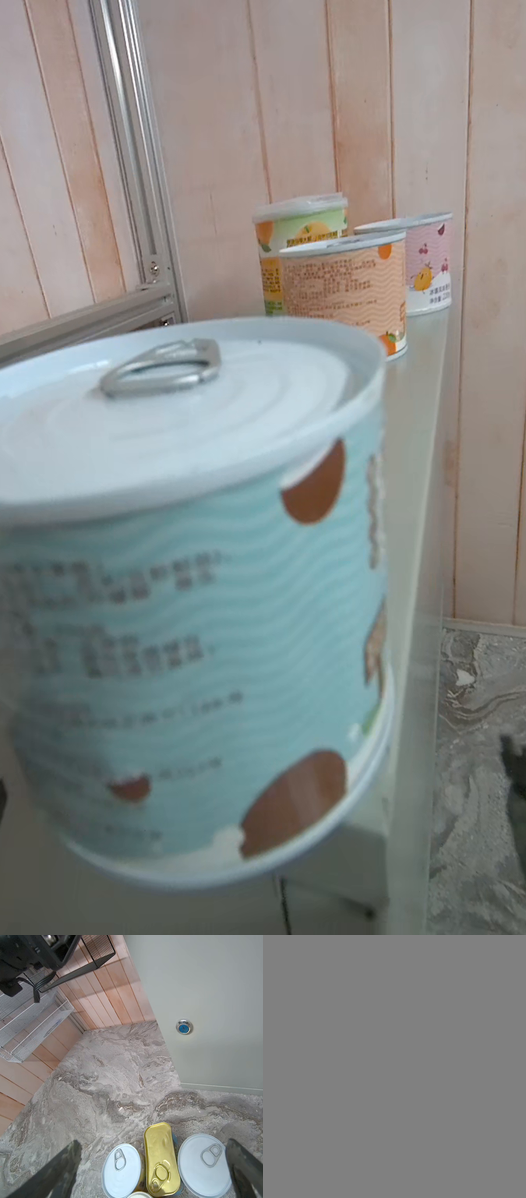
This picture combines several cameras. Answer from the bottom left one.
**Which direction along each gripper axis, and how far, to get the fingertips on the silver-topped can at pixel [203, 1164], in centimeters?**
right 7.6 cm; down 12.6 cm; forward 6.3 cm

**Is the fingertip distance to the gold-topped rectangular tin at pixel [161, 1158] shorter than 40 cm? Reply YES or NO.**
YES

